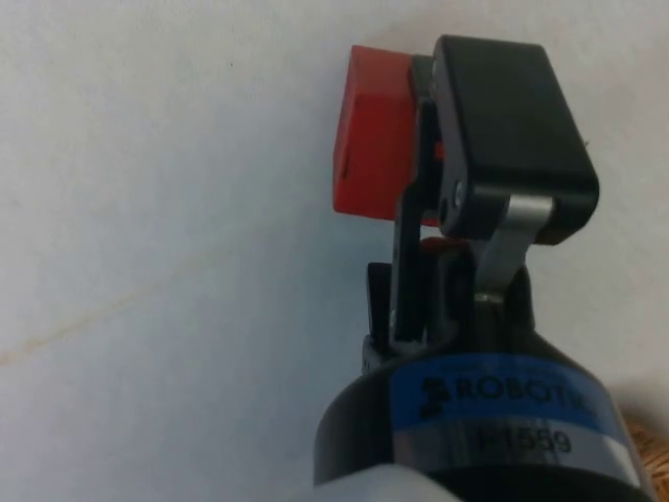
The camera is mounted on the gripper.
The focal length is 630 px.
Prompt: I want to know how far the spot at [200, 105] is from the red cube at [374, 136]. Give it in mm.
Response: 87 millimeters.

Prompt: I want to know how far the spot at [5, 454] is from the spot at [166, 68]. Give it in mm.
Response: 273 millimeters.

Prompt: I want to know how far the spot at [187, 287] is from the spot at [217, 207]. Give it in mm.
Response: 50 millimeters.

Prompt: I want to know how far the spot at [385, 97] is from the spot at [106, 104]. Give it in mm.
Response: 124 millimeters.

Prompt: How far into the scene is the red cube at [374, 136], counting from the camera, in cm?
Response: 21.6 centimeters.

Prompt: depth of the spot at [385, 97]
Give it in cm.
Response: 21.0 centimeters.

